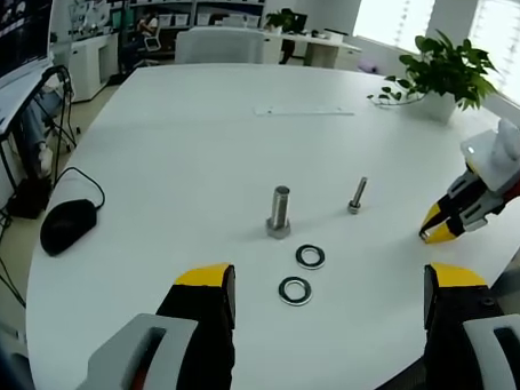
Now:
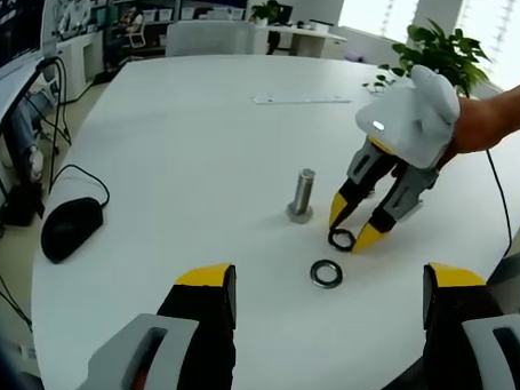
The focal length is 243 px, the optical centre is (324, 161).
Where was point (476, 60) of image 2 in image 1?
[484, 71]
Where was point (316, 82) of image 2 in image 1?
[319, 94]
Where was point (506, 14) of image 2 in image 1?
[519, 24]
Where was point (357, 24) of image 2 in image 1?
[371, 34]
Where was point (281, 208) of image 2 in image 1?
[262, 221]
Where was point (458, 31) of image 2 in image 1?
[466, 42]
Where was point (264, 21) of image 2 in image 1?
[278, 29]
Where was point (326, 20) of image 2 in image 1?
[340, 29]
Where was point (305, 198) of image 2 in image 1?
[281, 214]
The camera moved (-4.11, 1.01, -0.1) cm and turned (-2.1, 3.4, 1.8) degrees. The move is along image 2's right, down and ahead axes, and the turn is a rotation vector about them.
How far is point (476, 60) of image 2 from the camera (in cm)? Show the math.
Same point in image 1: (484, 71)
Lens distortion: too large to triangulate
Depth by eye ≈ 80.7 cm
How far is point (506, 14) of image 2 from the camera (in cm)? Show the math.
Same point in image 1: (519, 24)
Lens distortion: too large to triangulate
Depth by eye ≈ 164.2 cm
